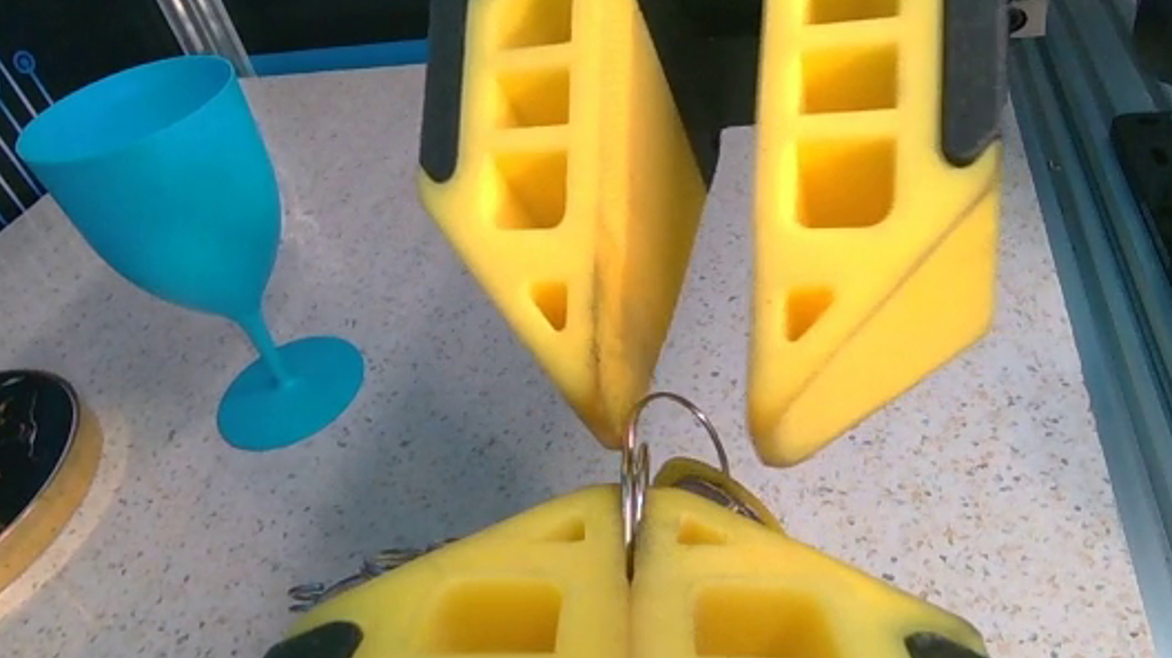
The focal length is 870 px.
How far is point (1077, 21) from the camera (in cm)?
58.2
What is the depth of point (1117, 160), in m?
0.46
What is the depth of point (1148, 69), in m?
0.35
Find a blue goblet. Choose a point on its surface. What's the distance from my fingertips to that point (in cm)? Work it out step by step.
Where the fingertips would meet: pixel (631, 539), depth ≈ 9.3 cm
Blue goblet: pixel (156, 162), depth ≈ 31.0 cm
Ahead = object depth − fingertip depth = 31.0 − 9.3 = 21.7 cm
Right of the fingertips ≈ -16.9 cm
Down from the fingertips ≈ -5.6 cm
Distance = √(ahead² + right² + down²) = √(21.7² + (-16.9)² + (-5.6)²) = 28.1 cm
